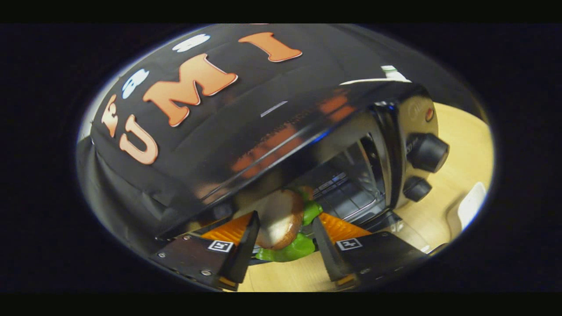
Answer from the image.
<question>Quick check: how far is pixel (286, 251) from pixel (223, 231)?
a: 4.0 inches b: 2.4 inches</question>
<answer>b: 2.4 inches</answer>
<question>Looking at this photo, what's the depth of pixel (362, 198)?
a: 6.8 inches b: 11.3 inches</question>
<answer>a: 6.8 inches</answer>
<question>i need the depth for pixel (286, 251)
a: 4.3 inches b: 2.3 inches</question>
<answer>a: 4.3 inches</answer>
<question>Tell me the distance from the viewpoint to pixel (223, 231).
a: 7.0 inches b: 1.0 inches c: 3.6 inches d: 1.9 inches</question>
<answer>c: 3.6 inches</answer>
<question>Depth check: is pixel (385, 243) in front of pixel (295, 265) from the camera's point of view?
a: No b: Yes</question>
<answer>b: Yes</answer>
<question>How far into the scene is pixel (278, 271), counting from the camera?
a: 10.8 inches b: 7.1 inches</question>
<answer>b: 7.1 inches</answer>
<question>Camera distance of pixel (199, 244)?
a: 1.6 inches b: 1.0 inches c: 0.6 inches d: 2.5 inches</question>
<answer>d: 2.5 inches</answer>
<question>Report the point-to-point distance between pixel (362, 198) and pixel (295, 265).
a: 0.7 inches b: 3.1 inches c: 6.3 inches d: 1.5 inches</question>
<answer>c: 6.3 inches</answer>
